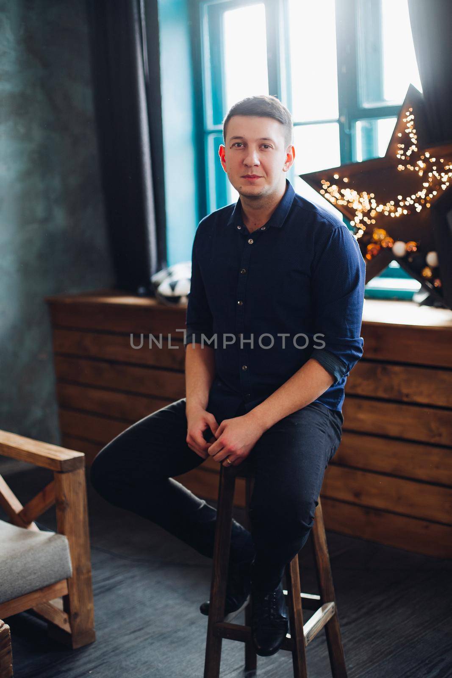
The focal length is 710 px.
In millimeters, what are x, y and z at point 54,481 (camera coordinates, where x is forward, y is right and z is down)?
(2029, -489, 406)

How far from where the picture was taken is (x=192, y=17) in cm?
361

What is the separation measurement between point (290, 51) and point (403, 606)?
2438 millimetres

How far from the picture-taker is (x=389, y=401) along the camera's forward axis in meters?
2.55

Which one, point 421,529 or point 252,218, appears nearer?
point 252,218

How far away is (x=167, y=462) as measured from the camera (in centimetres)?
180

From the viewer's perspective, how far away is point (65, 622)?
6.82 ft

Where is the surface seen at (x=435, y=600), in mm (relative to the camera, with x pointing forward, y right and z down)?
(2238, 659, 824)

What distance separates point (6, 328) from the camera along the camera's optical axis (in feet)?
11.4

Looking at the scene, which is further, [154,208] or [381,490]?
[154,208]

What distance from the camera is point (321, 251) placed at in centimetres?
171

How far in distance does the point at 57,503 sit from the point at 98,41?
2457 mm

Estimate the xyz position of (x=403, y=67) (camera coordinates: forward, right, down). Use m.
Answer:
(2.96, 0.74, -1.13)

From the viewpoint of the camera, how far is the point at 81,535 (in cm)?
204

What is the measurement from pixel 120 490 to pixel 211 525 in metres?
0.25

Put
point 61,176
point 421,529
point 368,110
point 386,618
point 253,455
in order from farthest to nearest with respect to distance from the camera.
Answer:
point 61,176, point 368,110, point 421,529, point 386,618, point 253,455

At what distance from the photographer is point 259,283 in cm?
177

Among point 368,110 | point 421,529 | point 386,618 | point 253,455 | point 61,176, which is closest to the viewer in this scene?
point 253,455

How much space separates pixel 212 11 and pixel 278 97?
2.08 feet

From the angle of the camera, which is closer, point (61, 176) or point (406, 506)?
point (406, 506)

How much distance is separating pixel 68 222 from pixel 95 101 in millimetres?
638

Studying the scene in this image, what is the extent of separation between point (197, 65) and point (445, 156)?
1.66m

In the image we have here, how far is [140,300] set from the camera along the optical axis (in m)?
3.34
